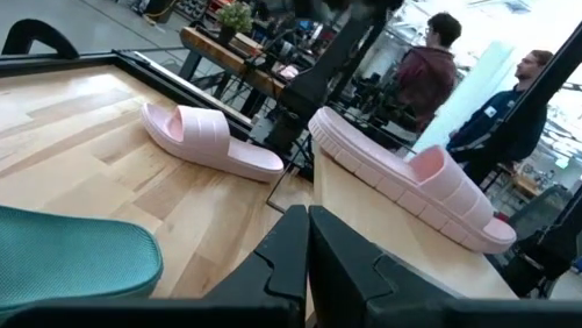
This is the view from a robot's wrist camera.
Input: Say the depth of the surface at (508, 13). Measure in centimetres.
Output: 410.9 centimetres.
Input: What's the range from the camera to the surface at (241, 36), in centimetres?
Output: 196.3 centimetres.
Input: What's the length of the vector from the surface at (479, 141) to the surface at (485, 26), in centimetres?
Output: 418.8 centimetres.
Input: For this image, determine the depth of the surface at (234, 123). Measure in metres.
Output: 0.774 metres.
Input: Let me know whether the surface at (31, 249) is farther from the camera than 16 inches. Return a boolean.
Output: False
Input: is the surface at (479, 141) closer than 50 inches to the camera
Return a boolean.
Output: True
